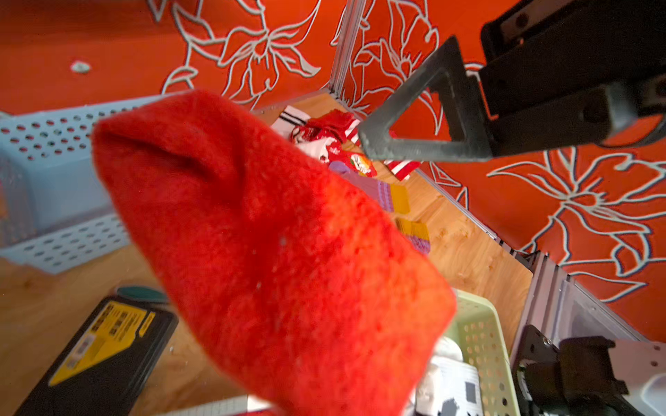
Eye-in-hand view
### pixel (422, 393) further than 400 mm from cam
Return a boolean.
False

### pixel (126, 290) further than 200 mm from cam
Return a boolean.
True

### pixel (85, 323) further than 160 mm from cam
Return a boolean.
True

